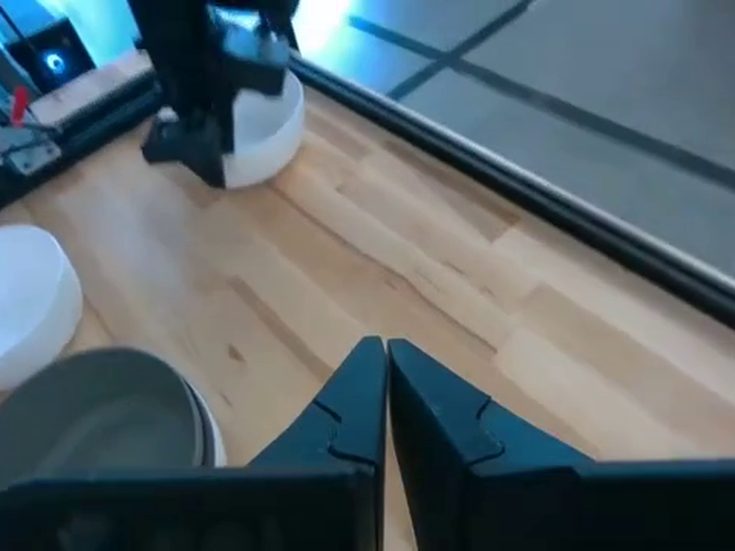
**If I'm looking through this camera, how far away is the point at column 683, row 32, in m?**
2.062 meters

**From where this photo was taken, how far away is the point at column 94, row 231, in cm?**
52.8 centimeters

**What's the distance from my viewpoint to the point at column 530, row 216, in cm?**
45.9 centimeters

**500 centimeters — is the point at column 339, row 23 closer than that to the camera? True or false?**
True

